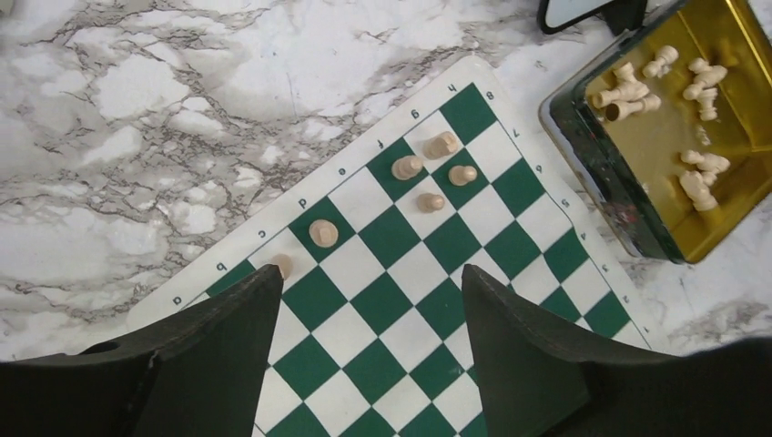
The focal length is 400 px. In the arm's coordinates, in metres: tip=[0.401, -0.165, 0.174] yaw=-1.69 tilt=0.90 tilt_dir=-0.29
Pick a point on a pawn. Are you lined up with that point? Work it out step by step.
Pawn: at (462, 175)
Spot straight below the gripper: (334, 250)
Offset right in the image ~ 0.093 m
Offset up in the image ~ 0.056 m
Image right, in the arm's axes = (cos(yaw), sin(yaw)) = (cos(-1.69), sin(-1.69)) = (-0.119, -0.993)
Image up, in the arm's axes = (-sin(yaw), cos(yaw)) = (0.993, -0.119)
Move = offset right * image right + offset up * image up = 0.093 * (-0.119, -0.993) + 0.056 * (0.993, -0.119) = (0.045, -0.099) m
New position = tip + move = (0.401, -0.165) + (0.045, -0.099) = (0.446, -0.264) m
Length of the move = sqrt(0.045**2 + (-0.099)**2) = 0.109 m
Lined up (within 0.02 m)? 0.109 >= 0.02, so no
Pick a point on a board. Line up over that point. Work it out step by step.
Board: at (370, 372)
Spot straight below the gripper: (334, 250)
Offset right in the image ~ 0.029 m
Offset up in the image ~ -0.095 m
Image right, in the arm's axes = (cos(yaw), sin(yaw)) = (cos(-1.69), sin(-1.69)) = (-0.119, -0.993)
Image up, in the arm's axes = (-sin(yaw), cos(yaw)) = (0.993, -0.119)
Move = offset right * image right + offset up * image up = 0.029 * (-0.119, -0.993) + (-0.095) * (0.993, -0.119) = (-0.098, -0.017) m
New position = tip + move = (0.401, -0.165) + (-0.098, -0.017) = (0.303, -0.182) m
Length of the move = sqrt((-0.098)**2 + (-0.017)**2) = 0.099 m
Lined up before moving (within 0.02 m)? 0.099 >= 0.02, so no
